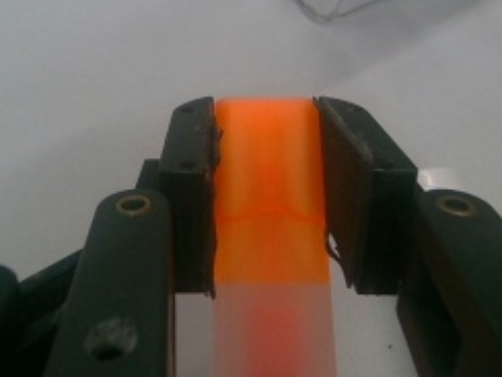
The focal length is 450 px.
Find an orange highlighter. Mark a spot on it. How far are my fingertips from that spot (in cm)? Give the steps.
Where the fingertips would meet: at (260, 137), depth ≈ 11.2 cm
Orange highlighter: at (272, 303), depth ≈ 8.1 cm
Ahead = object depth - fingertip depth = 8.1 - 11.2 = -3.1 cm
Right of the fingertips ≈ 0.0 cm
Down from the fingertips ≈ 2.9 cm
Total distance = sqrt(ahead^2 + right^2 + down^2) = sqrt((-3.1)^2 + 0.0^2 + 2.9^2) = 4.2 cm
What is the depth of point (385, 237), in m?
0.079
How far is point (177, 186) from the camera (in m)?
0.078
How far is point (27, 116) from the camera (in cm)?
15.7
